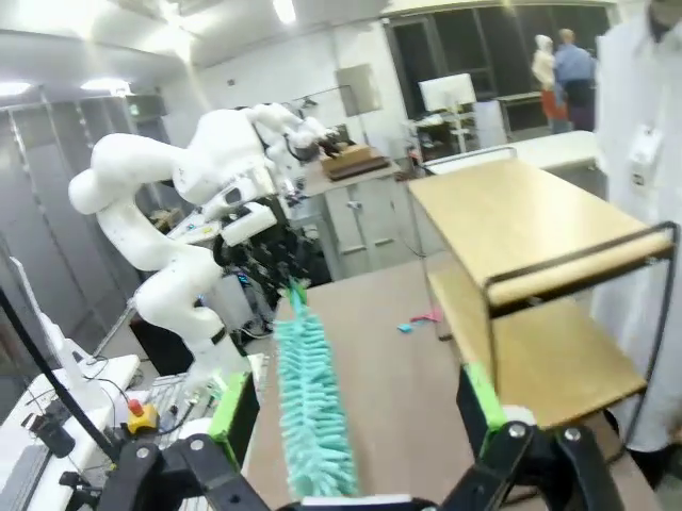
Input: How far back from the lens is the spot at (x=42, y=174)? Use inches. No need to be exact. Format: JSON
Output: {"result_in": 115}
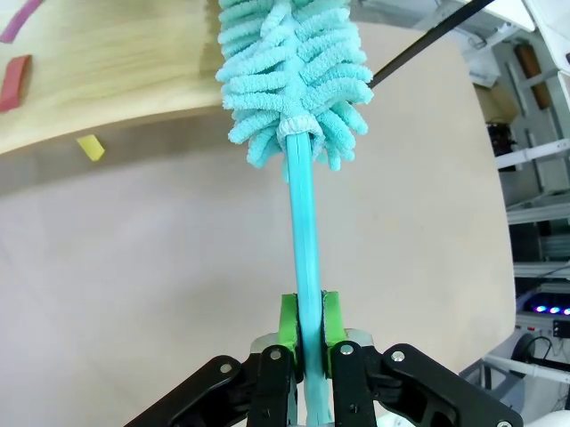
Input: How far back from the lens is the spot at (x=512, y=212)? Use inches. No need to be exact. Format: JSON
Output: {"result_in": 55}
